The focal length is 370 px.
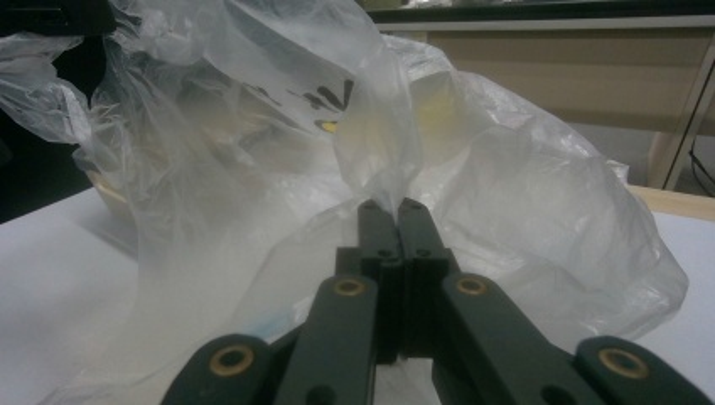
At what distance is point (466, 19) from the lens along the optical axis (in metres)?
1.13

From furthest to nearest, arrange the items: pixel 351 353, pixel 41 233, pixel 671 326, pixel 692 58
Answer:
pixel 692 58
pixel 41 233
pixel 671 326
pixel 351 353

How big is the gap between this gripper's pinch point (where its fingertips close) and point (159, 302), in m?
0.29

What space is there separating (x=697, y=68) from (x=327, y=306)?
5.405 feet

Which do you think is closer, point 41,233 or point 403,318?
point 403,318

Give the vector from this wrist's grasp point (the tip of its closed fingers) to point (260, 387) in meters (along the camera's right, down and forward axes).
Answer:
(-0.022, 0.020, -0.061)

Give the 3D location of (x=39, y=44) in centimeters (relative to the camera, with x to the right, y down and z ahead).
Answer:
(-17.3, -8.6, 19.9)

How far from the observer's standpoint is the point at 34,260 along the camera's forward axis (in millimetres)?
407

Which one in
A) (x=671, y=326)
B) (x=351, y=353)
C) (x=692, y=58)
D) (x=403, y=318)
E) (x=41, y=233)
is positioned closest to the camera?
(x=351, y=353)

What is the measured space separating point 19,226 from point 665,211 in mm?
782

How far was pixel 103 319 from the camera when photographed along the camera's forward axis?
322 millimetres

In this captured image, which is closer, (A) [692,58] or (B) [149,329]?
(B) [149,329]

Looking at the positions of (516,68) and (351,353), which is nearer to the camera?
(351,353)

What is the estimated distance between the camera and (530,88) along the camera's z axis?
1490 mm

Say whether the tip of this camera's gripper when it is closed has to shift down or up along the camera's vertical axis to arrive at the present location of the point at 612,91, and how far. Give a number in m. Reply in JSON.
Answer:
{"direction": "up", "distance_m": 0.416}

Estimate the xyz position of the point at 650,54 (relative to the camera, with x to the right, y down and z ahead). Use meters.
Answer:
(0.992, -0.500, 1.233)

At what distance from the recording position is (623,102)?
134.7 centimetres

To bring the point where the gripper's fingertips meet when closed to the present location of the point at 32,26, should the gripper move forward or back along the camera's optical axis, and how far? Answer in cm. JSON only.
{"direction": "forward", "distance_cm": 7.9}

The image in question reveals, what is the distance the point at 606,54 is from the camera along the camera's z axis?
4.253 feet

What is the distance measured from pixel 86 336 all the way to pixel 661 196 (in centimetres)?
61.4

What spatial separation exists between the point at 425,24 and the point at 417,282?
132.8 cm

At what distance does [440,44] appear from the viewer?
1.58 m

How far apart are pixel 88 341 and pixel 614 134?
100.10 inches

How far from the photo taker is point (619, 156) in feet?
6.17

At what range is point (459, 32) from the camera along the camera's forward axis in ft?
4.97

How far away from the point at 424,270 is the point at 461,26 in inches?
50.97

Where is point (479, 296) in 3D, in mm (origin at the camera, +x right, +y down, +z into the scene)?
(22, 17, 67)
